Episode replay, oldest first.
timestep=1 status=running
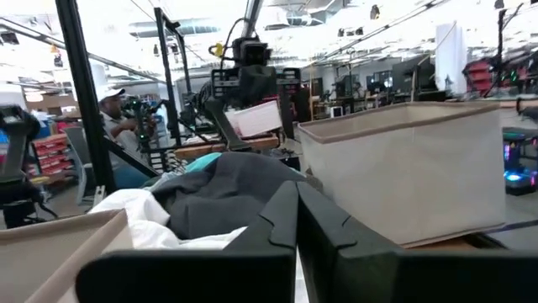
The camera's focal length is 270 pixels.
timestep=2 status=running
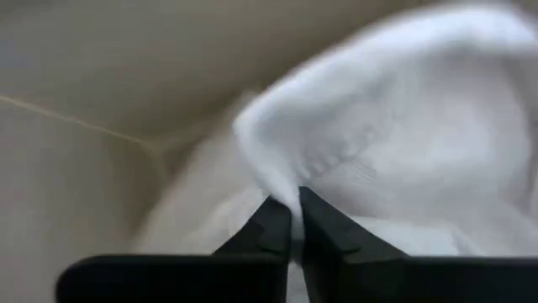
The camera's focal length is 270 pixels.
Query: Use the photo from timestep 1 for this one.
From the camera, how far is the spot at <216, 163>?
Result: The distance between the lens and the spot at <216, 163> is 45.2 centimetres.
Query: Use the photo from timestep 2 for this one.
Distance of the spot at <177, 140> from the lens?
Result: The spot at <177, 140> lies at roughly 30.2 centimetres from the camera.
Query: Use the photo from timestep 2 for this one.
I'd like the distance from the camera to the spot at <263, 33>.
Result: The picture puts the spot at <263, 33> at a depth of 19.2 centimetres.
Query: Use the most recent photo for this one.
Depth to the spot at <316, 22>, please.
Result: The spot at <316, 22> appears at a camera distance of 20.3 centimetres.
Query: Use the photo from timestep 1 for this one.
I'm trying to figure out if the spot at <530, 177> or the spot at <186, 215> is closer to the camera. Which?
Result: Between the spot at <530, 177> and the spot at <186, 215>, the one that comes first in depth is the spot at <186, 215>.
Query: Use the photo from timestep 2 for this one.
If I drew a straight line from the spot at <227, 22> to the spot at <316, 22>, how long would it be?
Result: In the real scene, the spot at <227, 22> and the spot at <316, 22> are separated by 7.2 centimetres, point to point.
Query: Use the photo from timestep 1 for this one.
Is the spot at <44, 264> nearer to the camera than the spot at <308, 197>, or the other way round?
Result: Comparing how far the spot at <308, 197> and the spot at <44, 264> are from the camera, the nearer is the spot at <308, 197>.
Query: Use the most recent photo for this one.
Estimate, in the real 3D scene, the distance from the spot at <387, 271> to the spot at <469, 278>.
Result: Going straight from the spot at <387, 271> to the spot at <469, 278> covers 1.2 centimetres.
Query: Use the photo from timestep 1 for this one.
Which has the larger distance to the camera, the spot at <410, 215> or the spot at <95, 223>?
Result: Of the two, the spot at <410, 215> and the spot at <95, 223>, the farther is the spot at <410, 215>.
